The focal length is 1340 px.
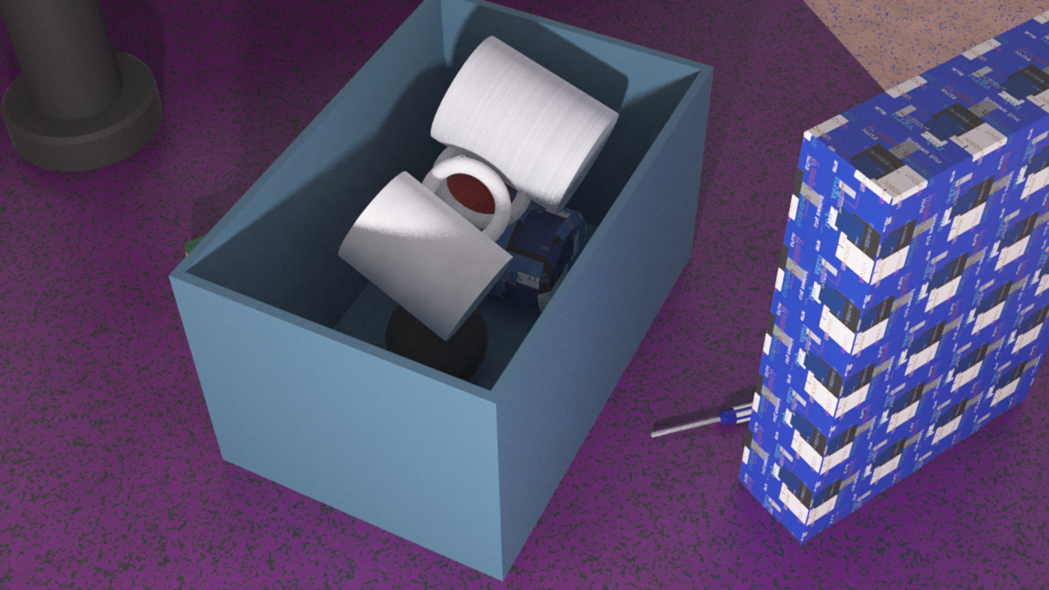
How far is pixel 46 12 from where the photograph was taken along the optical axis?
3.141ft

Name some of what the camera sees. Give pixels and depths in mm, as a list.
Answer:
- mug (520, 129): 821 mm

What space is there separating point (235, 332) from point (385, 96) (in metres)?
0.218

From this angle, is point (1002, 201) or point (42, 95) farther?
point (42, 95)

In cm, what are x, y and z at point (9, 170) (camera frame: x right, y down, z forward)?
(-40.0, -9.7, 104.2)

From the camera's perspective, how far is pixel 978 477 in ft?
2.756

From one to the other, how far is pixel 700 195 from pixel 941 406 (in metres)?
0.284

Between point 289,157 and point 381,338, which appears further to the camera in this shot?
point 381,338

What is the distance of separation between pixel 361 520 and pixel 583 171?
0.260 m

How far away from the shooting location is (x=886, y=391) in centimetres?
73.3

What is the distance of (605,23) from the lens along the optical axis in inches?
45.82

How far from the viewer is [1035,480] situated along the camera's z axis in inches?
33.00

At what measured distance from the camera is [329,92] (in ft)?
3.619

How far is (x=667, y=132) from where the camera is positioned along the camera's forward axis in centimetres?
80.6

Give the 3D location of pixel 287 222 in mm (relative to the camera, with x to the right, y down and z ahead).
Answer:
(-144, -44, 817)

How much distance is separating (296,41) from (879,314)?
65.2cm

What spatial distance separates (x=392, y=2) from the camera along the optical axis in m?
1.187

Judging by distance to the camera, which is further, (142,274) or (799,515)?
(142,274)
